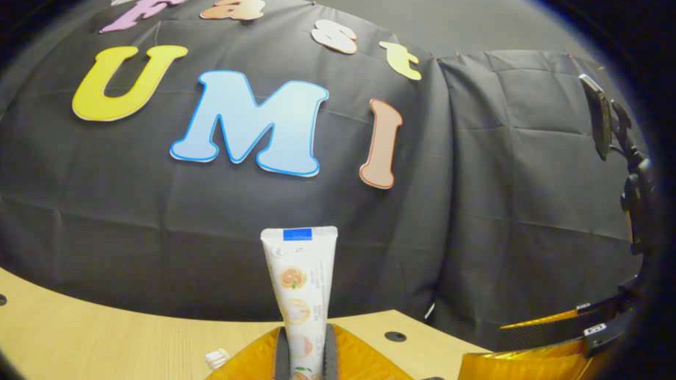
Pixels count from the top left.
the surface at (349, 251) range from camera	742 millimeters
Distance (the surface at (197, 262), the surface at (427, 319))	1000 millimeters
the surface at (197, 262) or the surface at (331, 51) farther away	the surface at (331, 51)
